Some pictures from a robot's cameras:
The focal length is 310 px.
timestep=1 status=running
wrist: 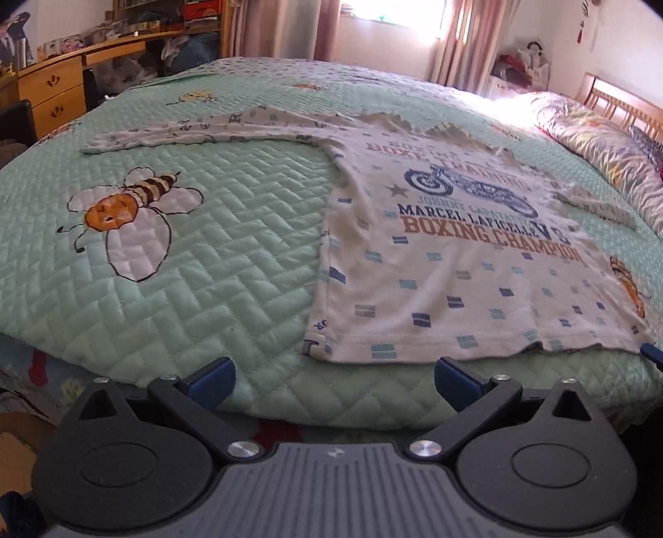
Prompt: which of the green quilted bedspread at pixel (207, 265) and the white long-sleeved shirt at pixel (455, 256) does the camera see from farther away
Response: the white long-sleeved shirt

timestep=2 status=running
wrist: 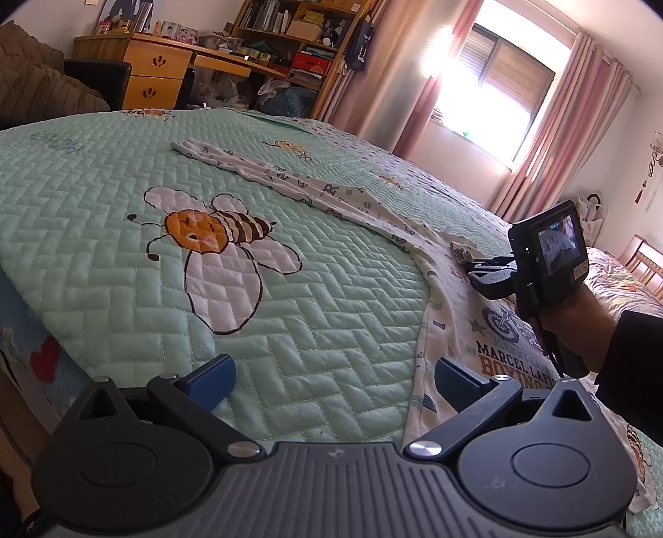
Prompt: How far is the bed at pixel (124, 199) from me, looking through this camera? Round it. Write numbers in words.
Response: eight inches

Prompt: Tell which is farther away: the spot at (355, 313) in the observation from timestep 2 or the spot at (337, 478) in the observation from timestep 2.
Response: the spot at (355, 313) in the observation from timestep 2

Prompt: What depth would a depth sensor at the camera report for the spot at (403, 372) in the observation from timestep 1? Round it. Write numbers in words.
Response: six inches

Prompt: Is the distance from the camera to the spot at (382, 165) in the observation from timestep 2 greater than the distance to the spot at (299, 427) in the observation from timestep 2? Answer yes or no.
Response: yes

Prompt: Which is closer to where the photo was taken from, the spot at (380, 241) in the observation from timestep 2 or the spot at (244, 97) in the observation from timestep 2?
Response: the spot at (380, 241) in the observation from timestep 2

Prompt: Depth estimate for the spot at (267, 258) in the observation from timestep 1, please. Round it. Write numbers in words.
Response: eight inches

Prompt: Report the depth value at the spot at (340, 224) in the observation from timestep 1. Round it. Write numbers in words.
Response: nine inches

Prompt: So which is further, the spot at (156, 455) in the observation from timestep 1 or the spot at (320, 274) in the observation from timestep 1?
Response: the spot at (320, 274) in the observation from timestep 1

